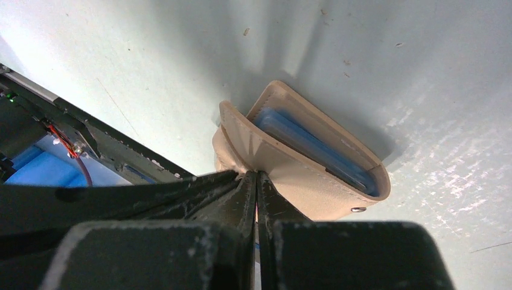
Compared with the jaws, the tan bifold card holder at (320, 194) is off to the right.
